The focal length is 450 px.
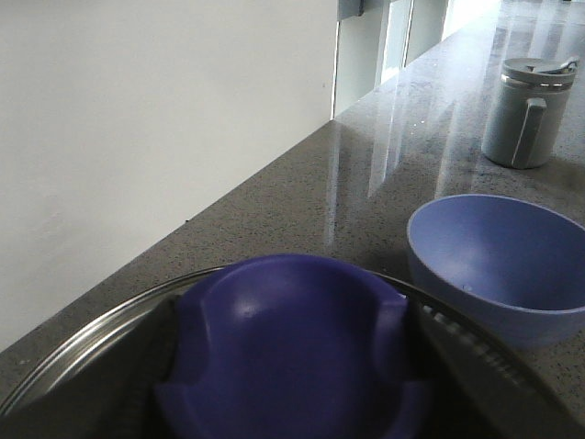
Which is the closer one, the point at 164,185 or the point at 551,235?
the point at 551,235

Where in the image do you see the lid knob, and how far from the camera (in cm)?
[292, 348], 10.8 cm

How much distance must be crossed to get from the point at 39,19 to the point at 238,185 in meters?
0.291

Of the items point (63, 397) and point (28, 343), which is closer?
point (63, 397)

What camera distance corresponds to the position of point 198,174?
475 millimetres

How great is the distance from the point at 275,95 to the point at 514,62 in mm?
311

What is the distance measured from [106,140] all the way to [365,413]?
0.327m

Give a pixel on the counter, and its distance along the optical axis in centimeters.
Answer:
(393,137), 67.8 centimeters

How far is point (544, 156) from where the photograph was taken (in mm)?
586

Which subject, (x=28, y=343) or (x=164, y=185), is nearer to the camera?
(x=28, y=343)

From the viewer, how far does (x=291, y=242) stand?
0.456 m

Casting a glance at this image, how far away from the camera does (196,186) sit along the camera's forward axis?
0.479 metres

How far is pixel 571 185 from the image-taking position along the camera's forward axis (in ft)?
1.838

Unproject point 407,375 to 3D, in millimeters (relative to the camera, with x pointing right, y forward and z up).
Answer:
(25, 101, -34)

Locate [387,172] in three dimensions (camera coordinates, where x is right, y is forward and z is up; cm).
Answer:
(12.3, 58.5, 6.1)

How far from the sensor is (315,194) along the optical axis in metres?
0.536

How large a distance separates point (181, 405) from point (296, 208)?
0.426 meters

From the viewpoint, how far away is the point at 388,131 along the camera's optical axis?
694 millimetres

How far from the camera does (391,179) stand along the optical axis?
22.41 inches
